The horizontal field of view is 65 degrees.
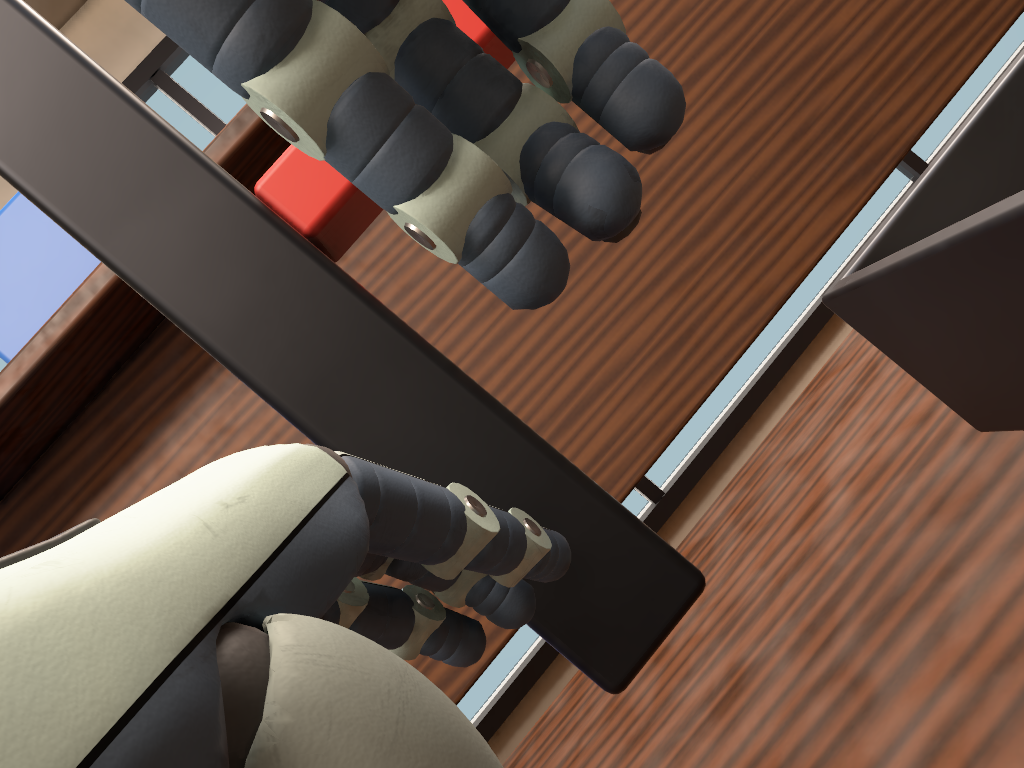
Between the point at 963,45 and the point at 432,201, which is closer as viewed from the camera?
the point at 432,201

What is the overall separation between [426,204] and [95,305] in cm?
108.5

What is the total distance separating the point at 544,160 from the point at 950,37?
1.481 metres

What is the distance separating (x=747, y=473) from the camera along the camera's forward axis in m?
0.782

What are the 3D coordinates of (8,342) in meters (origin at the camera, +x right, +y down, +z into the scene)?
(-0.716, -0.059, 1.138)

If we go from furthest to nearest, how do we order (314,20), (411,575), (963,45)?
(963,45) → (411,575) → (314,20)

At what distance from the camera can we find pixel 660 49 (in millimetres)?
1281

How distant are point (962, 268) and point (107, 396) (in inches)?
47.98

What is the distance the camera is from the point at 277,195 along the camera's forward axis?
0.705 ft

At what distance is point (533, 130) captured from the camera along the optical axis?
0.110 meters

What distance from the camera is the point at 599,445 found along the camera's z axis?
1.225m

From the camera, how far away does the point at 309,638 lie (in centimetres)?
7.8

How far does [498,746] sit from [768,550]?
233.7 cm

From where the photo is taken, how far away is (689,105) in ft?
4.181

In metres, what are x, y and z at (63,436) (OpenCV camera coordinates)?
(-0.674, 0.079, 1.203)

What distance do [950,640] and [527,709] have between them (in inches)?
99.23

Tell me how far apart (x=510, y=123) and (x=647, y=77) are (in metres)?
0.019

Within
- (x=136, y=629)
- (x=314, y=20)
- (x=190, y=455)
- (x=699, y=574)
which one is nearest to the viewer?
(x=136, y=629)

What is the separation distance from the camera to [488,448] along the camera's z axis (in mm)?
208

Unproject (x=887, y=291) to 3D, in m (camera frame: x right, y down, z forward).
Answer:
(0.140, -0.034, 0.298)

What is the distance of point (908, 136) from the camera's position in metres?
1.280

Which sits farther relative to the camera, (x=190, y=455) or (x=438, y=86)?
(x=190, y=455)

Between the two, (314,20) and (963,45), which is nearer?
(314,20)
